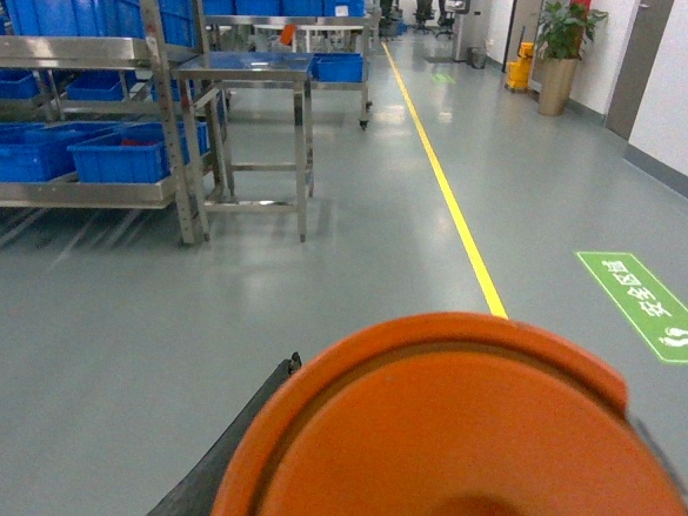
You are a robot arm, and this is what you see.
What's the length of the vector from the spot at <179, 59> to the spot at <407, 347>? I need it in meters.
I'd say 2.34 metres.
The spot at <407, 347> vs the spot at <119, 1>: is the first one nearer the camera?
Yes
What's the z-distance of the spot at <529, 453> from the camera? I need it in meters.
I'd estimate 0.08 metres.
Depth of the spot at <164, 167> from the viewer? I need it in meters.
Approximately 2.07 metres.
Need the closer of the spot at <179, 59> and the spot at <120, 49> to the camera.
The spot at <120, 49>, I think.
